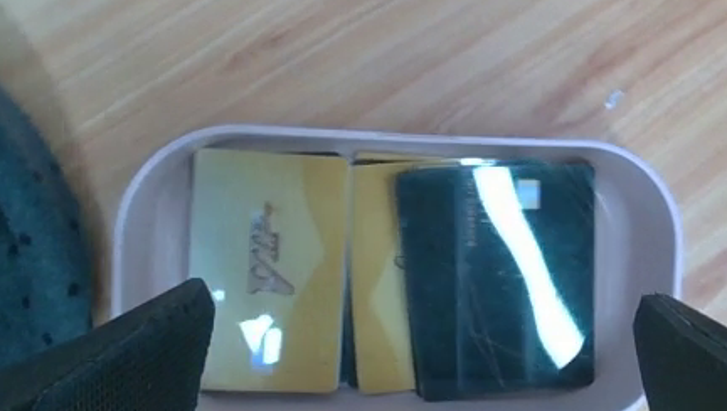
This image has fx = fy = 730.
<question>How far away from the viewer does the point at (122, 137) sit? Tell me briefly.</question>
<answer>I'd say 276 mm.</answer>
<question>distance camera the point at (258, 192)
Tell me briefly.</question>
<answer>263 mm, roughly.</answer>
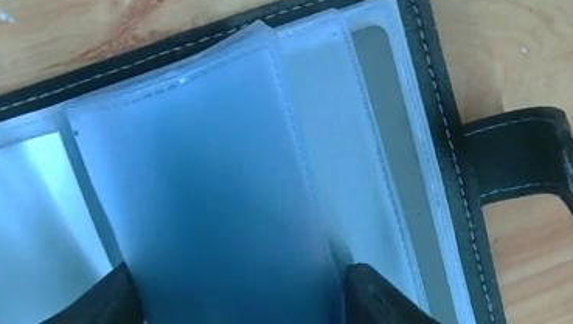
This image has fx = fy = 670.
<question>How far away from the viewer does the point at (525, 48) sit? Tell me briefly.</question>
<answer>I'd say 167 mm.</answer>
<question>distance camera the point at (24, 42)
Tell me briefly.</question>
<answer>140 mm, roughly.</answer>
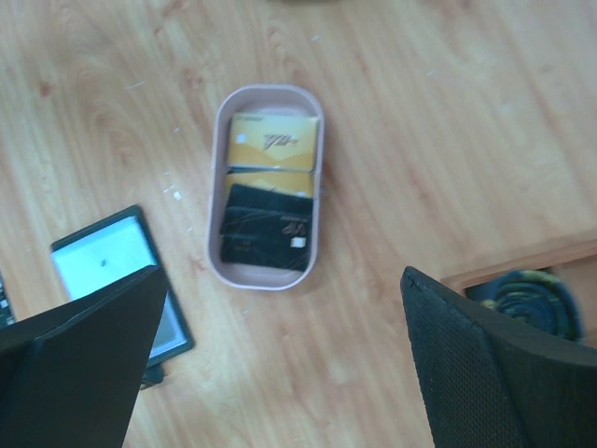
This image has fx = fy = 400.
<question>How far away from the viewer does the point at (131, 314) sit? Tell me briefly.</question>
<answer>I'd say 119 mm.</answer>
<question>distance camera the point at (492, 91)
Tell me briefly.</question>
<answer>404 mm, roughly.</answer>
